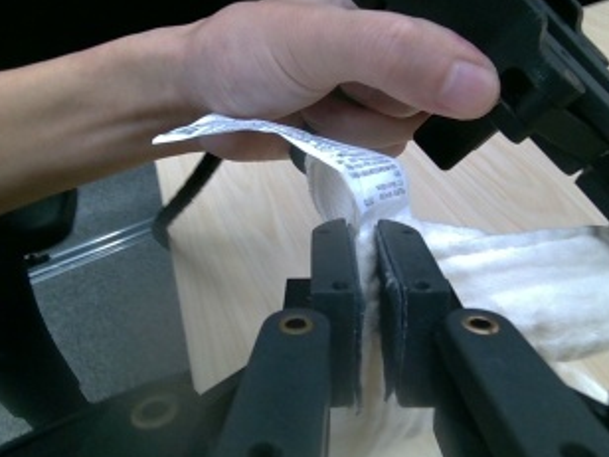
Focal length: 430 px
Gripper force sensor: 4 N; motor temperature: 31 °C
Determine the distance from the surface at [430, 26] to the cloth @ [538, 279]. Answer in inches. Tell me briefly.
2.9 in or so.

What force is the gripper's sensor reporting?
4 N

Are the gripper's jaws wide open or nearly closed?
Nearly closed, with a narrow gap.

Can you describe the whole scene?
Black gripper jaws are in the foreground, lined up with soft white fabric and a printed white tag over a light wooden table. A person's hand reaches in from the left near a black device at the top right. Grey flooring is visible to the left of the table.

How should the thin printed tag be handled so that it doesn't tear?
Hold it gently, without yanking.

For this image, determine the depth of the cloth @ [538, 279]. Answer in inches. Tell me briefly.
Around 4.5 in.

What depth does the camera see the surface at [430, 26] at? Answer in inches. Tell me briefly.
Depth: 4.3 in.

